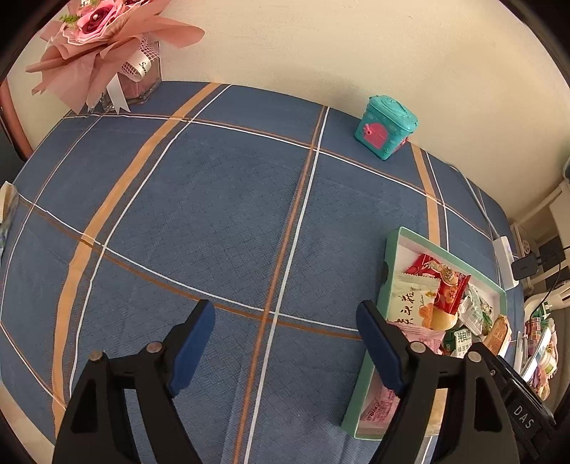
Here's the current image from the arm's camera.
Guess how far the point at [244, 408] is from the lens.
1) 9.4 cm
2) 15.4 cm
2)
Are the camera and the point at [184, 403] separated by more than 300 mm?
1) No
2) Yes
1)
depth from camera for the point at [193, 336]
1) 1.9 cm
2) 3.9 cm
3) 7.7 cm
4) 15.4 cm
3)
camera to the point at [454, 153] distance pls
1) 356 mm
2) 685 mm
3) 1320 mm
1)
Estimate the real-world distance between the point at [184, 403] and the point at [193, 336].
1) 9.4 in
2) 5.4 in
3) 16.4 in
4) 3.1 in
2)
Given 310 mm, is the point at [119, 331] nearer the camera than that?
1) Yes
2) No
1)
